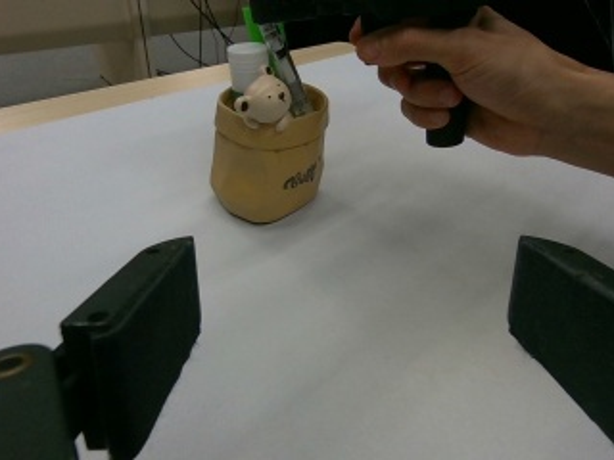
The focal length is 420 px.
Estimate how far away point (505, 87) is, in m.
0.219
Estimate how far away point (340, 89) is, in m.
0.507
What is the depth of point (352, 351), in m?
0.228
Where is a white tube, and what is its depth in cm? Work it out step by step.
Position in the image: (246, 64)
Opposite edges: (231, 68), (265, 68)
Apparent span = 265 - 231 = 34 px
True span ~ 2.1 cm
Depth = focal length * true span / apparent span = 420 * 2.1 / 34 = 25.9 cm
